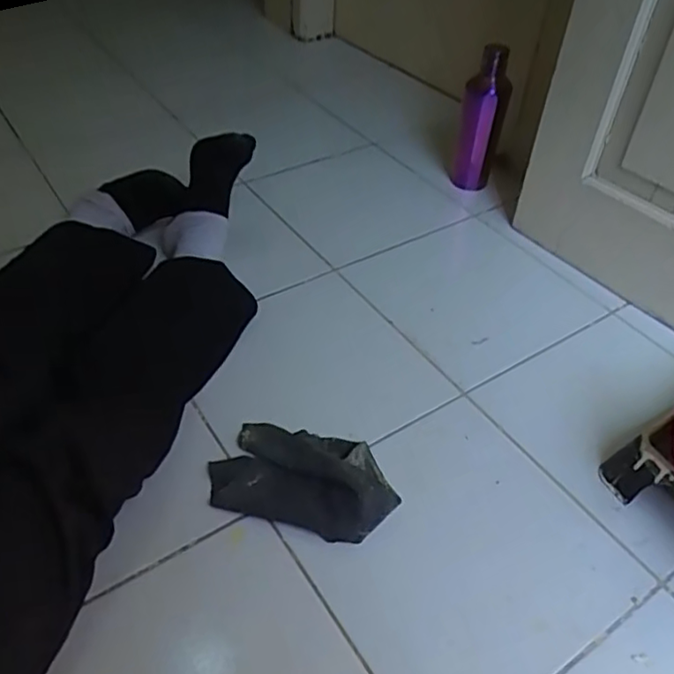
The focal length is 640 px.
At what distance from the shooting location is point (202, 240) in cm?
95.8

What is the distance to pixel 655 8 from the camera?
2.539ft

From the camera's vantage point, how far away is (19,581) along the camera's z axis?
55.6 centimetres

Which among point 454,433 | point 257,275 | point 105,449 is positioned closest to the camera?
point 105,449

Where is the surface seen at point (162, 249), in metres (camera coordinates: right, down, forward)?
(-0.255, -0.129, 0.933)

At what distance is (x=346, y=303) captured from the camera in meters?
0.912

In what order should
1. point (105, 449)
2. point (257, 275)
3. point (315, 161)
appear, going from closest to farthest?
point (105, 449)
point (257, 275)
point (315, 161)

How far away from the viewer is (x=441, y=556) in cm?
65.7

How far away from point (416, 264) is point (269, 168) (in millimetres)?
373

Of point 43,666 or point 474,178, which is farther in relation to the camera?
point 474,178

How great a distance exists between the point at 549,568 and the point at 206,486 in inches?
14.60

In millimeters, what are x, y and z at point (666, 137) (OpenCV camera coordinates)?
(424, -257, 820)

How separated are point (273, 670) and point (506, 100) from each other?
913mm

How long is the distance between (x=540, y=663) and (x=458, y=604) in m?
0.087

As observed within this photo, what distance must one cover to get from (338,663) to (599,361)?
0.516 m

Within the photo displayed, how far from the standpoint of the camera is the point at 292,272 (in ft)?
3.683

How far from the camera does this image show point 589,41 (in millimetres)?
830

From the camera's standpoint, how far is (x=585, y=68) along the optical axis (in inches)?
33.55

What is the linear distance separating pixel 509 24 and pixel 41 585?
942 millimetres

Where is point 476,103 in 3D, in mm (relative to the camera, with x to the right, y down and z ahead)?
(230, -384, 1049)

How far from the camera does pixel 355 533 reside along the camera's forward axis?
2.147ft

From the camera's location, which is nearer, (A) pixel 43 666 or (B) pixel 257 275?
(A) pixel 43 666

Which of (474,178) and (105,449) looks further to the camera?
(474,178)
